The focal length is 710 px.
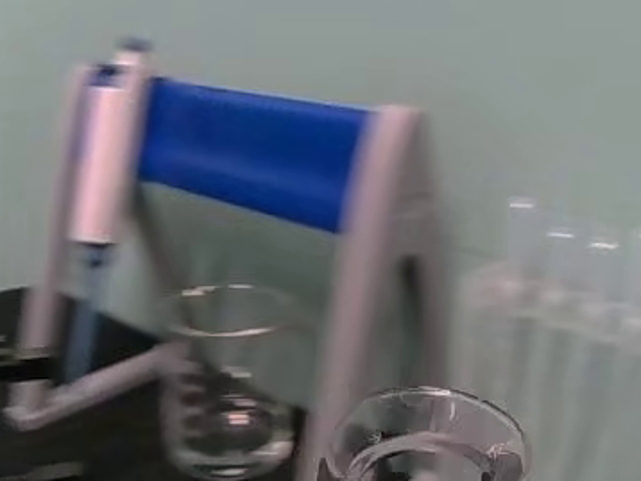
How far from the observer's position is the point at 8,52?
2.598ft

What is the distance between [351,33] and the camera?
1.578 ft

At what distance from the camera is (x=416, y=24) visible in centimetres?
44.5

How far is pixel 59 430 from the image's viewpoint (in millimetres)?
557

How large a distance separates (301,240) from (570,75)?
0.826 ft

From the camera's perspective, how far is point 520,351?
0.436 m

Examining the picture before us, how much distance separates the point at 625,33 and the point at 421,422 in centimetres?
28.4

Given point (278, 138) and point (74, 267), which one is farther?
point (74, 267)

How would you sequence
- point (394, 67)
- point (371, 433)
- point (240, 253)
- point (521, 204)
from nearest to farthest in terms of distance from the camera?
point (371, 433) → point (521, 204) → point (394, 67) → point (240, 253)

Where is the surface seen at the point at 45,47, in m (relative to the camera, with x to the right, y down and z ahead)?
(-0.274, -0.194, 0.739)

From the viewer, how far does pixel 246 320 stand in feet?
1.762

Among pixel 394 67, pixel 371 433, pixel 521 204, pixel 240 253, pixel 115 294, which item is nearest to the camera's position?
pixel 371 433

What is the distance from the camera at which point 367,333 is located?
373 millimetres

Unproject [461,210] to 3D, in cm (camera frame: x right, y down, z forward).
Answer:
(9.1, -2.0, 45.2)

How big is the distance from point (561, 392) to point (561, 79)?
190 millimetres

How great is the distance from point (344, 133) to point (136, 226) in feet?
0.877

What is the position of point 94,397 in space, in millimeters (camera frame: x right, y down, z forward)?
(-184, 130, 593)

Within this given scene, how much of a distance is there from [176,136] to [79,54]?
0.292m

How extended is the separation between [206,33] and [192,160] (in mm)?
166

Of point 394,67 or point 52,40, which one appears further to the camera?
point 52,40

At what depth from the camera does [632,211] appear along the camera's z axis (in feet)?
1.236

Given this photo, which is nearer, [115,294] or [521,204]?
[521,204]

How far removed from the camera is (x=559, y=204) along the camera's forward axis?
406mm
